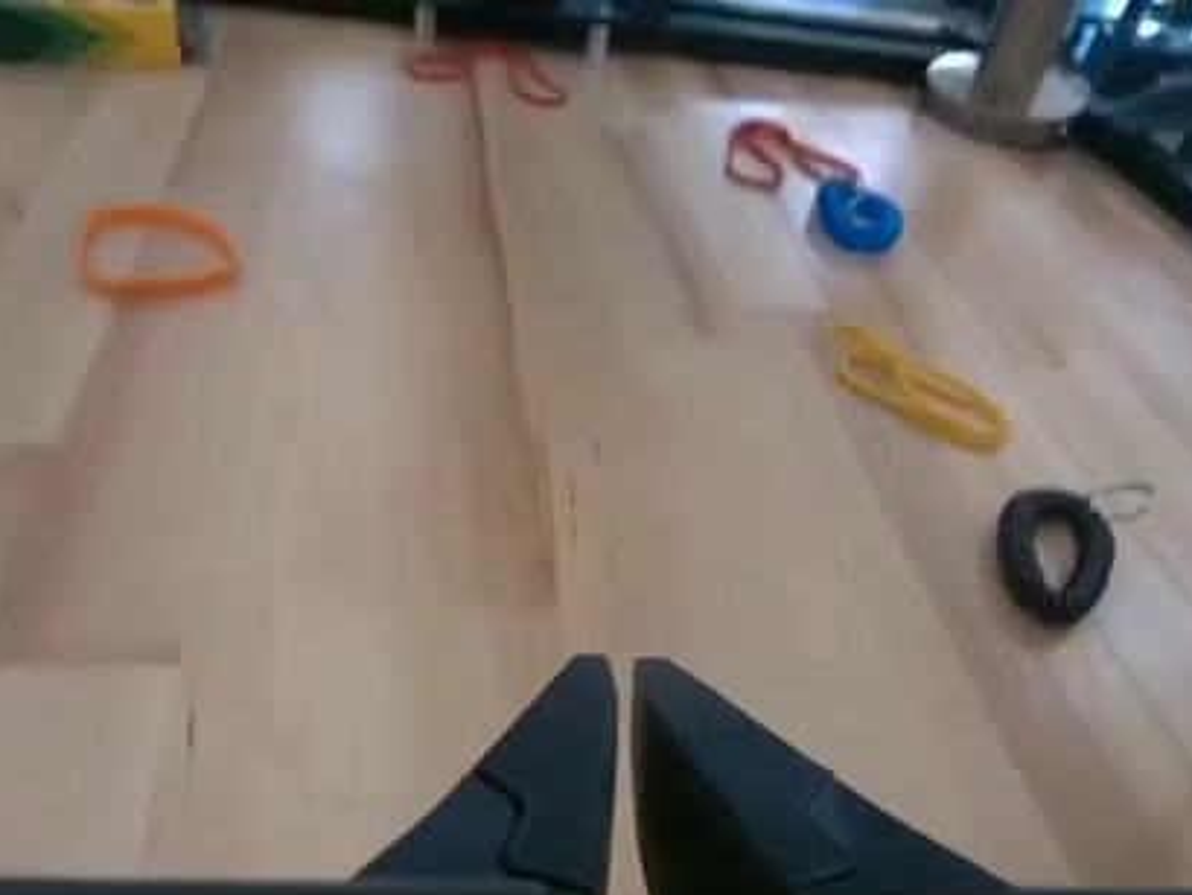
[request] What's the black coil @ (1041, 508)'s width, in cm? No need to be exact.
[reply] 4 centimetres
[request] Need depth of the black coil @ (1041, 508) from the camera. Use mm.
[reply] 299 millimetres
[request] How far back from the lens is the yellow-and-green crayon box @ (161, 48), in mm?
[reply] 475 millimetres
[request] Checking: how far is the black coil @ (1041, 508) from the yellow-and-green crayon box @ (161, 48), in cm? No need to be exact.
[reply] 46 centimetres
